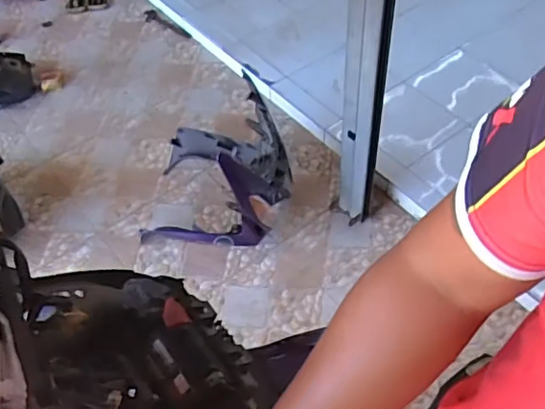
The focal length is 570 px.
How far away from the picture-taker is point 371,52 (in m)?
1.26

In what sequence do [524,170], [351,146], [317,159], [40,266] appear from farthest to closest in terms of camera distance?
[317,159] → [40,266] → [351,146] → [524,170]

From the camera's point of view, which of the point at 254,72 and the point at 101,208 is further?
the point at 254,72

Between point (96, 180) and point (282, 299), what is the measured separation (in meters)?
0.79

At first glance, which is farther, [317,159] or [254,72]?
[254,72]

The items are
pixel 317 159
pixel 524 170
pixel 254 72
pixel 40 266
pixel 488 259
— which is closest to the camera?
pixel 524 170

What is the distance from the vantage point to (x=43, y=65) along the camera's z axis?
220.4 centimetres

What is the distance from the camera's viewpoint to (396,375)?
1.379 feet

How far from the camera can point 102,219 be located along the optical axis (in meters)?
1.79

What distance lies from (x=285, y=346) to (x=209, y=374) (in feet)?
0.97

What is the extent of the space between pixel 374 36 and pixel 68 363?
933 mm

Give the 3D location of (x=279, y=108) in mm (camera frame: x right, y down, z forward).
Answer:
(27, -351, 2088)

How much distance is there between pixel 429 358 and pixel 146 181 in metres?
1.59

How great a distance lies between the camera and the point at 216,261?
1.68 meters

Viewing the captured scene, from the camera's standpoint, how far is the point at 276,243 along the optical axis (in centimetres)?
170.1

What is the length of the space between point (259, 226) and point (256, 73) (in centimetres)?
75.3

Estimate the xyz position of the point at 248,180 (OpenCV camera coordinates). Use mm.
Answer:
(-60, -60, 1460)

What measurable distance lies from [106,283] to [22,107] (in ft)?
5.33

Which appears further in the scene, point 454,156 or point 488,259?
point 454,156

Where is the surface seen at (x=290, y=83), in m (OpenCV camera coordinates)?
(0.065, -0.443, 2.078)

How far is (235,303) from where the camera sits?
1.56 metres

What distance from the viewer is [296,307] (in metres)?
1.55

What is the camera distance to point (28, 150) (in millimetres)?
2026
